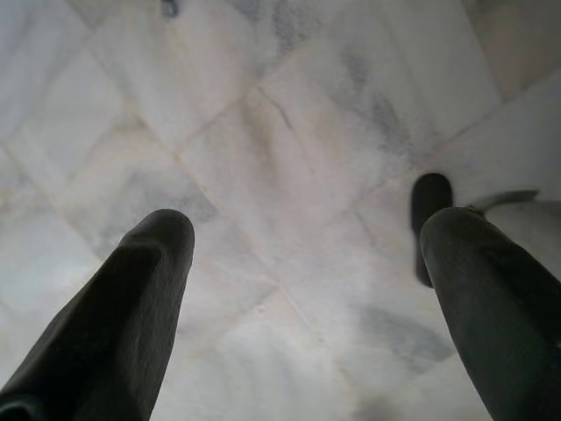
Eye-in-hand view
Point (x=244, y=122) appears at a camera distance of 574 mm.
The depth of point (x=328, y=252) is 583 mm.
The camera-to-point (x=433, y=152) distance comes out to 547 mm.
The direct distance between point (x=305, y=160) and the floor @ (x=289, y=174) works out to 35 mm.
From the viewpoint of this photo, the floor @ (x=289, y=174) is 577 mm away.
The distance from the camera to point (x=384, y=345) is 585 mm.
